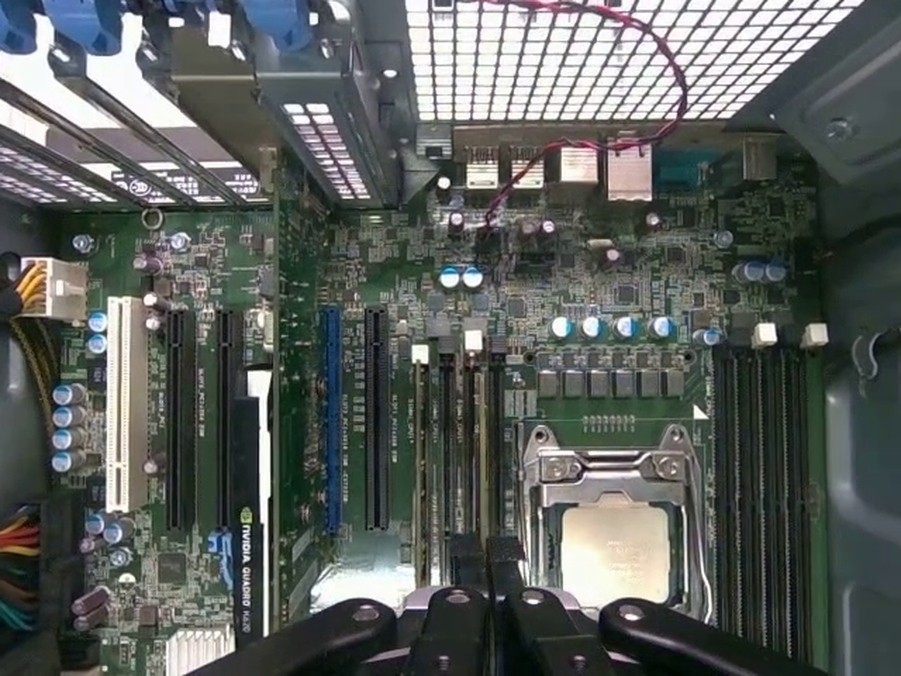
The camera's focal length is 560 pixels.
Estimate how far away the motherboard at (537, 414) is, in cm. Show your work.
True size ≈ 31.0 cm
Edge pixels: (73, 424), (819, 409)
Size in the image = sqrt((819 - 73)^2 + (424 - 409)^2) = 746 px
Distance from the camera = focal length * true size / size in the image = 560 * 31.0 / 746 = 23.3 cm
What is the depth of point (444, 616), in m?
0.107
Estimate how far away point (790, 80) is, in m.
0.169
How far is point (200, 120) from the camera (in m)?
0.146
